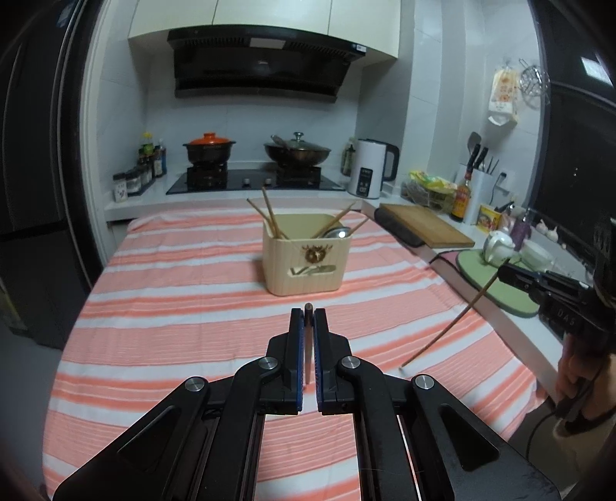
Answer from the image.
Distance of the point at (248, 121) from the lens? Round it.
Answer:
about 115 cm
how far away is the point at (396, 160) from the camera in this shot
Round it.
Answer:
about 88 cm
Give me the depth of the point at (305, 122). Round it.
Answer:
about 124 cm
